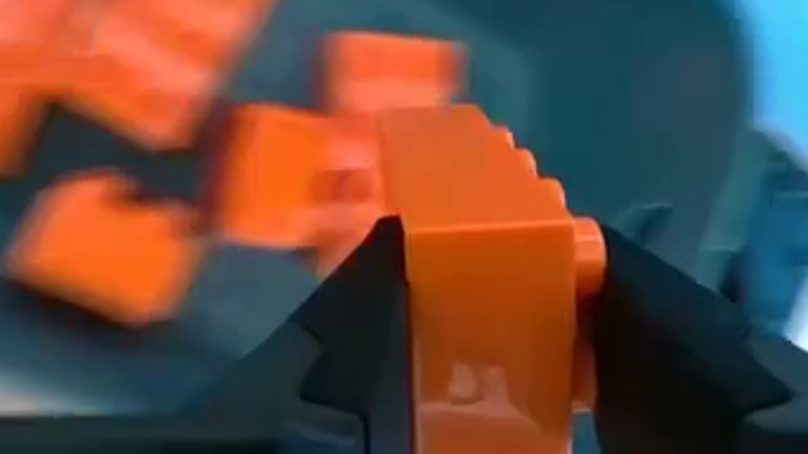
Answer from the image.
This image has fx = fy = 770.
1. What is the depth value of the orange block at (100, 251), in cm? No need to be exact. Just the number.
17
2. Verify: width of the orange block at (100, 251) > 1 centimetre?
Yes
